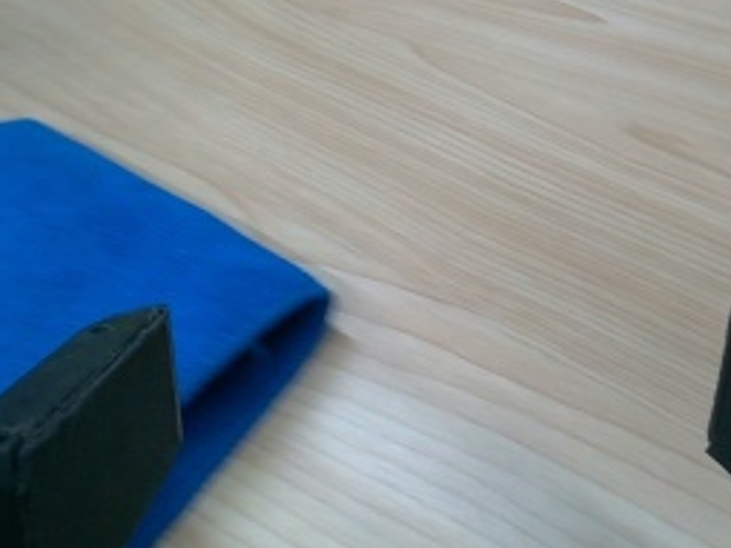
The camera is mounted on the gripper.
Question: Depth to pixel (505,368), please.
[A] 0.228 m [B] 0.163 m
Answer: B

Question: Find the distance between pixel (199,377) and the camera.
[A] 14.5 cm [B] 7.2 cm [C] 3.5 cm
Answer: A

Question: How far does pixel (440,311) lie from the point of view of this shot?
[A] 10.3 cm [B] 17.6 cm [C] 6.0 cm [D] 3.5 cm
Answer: B

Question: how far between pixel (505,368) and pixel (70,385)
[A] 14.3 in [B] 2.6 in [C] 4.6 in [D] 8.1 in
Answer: C

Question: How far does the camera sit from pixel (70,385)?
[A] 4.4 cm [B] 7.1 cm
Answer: B

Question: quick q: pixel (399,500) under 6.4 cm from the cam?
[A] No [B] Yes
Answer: A

